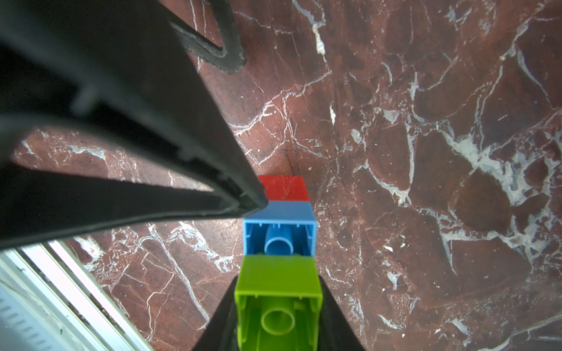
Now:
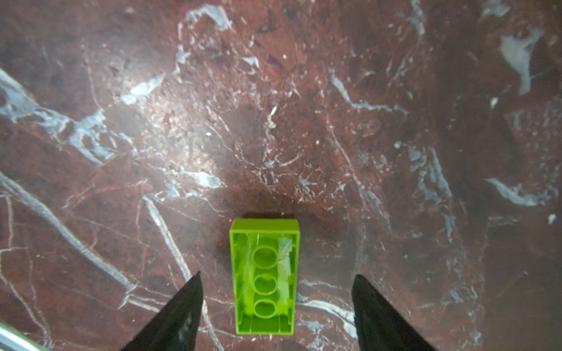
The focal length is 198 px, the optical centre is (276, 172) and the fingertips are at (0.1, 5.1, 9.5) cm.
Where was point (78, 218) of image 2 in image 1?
[200, 288]
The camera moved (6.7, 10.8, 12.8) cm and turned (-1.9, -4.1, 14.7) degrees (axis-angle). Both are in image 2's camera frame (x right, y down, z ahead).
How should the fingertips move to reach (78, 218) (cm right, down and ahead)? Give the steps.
Same point in image 1: (200, 288)
Lens distortion: small
With the camera's turn undone = (200, 288) rotated by (1.9, 4.1, -14.7) degrees = (247, 290)
Disparity in x = 247 − 78 = 169 px
Pixels from centre = 247 − 276 = -29 px
Depth = (focal length × move right − pixels from centre × move ahead) / disparity = (198 × 6.7 − (-29) × 12.8) / 169 = (1326.6 − (-371.2)) / 169 = 1697.8 / 169 = 10.0 cm
Right of the camera = (x − centre x) × depth / focal length = (78 − 276) × 10.0 / 198 = -10.0 cm
Down from the camera = (y − centre y) × depth / focal length = (218 − 172) × 10.0 / 198 = 2.3 cm
From the fingertips = (right, down, depth) − fingertips = (-10.0, 2.3, 10.0) − (0.1, 5.1, 9.5) = (-10.1, -2.8, 0.5) cm
Between the fingers? no
